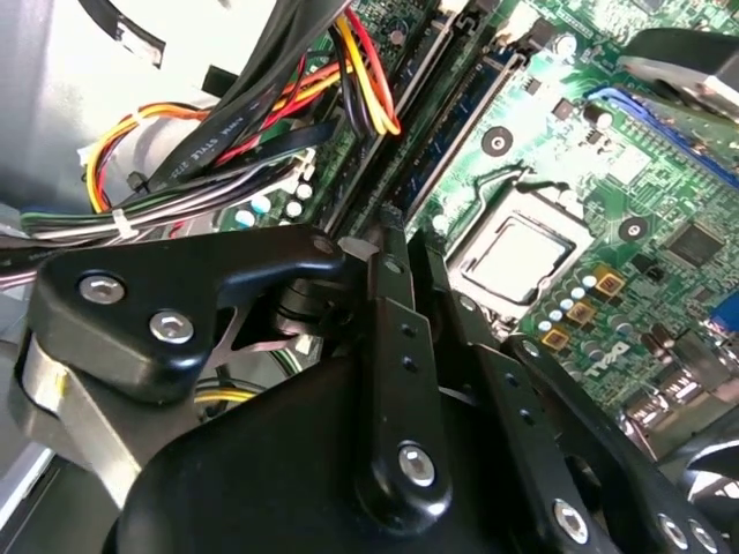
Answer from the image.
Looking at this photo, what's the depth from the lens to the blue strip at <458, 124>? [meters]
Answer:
Approximately 0.160 m
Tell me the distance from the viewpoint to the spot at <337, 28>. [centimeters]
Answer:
Approximately 10.3 cm
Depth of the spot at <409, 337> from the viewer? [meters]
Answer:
Approximately 0.091 m
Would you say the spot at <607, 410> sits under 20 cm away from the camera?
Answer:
No
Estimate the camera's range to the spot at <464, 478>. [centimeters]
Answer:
Approximately 7.4 cm
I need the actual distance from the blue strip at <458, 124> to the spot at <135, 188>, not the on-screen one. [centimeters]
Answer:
Approximately 10.7 cm
